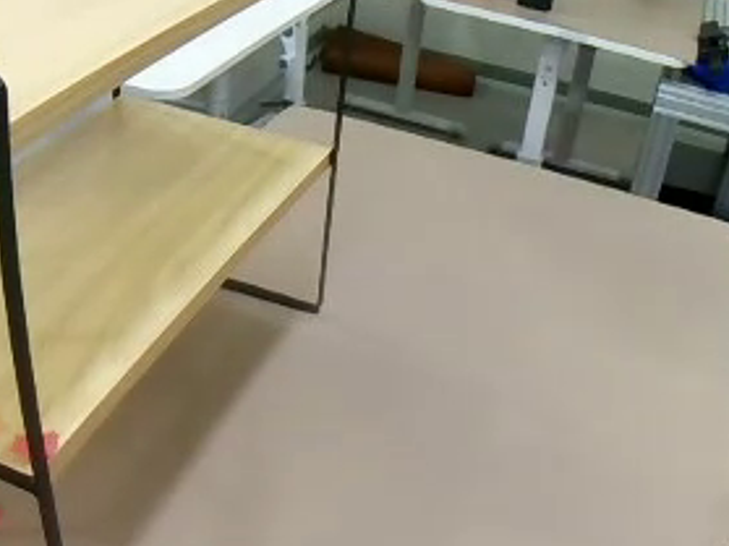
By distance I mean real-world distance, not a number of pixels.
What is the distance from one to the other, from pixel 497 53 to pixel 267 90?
1.25 meters

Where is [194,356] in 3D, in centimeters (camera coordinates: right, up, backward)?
(-14.1, -6.8, -77.4)

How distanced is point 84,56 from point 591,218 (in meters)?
0.75

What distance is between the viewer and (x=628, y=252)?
39.16 inches

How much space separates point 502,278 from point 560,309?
0.07 meters

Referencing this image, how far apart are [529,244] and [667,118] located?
1131 millimetres

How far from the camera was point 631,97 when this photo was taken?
3.66 metres

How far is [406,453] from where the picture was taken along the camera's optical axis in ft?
2.31

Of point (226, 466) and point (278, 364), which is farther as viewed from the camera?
point (278, 364)

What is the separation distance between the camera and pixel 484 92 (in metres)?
3.63

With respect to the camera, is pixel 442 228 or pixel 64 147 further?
pixel 442 228

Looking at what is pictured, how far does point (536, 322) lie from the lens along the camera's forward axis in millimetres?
866

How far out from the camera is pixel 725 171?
299.9 centimetres

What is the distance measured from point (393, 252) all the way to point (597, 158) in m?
2.92

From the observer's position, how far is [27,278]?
22.23 inches

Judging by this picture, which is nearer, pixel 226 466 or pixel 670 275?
pixel 226 466

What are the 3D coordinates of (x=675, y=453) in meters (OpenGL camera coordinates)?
(0.253, -0.147, -0.736)

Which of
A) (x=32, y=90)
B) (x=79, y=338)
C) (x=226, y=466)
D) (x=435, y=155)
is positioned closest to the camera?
(x=32, y=90)

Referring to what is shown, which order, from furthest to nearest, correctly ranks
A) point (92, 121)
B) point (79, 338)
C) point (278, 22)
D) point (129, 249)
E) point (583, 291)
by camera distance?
point (278, 22) > point (583, 291) > point (92, 121) > point (129, 249) > point (79, 338)

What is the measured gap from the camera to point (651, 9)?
7.063ft

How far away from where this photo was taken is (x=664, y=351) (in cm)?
85.2

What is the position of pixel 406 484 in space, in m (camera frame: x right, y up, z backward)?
(0.029, -0.154, -0.678)

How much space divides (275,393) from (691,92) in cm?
147.4
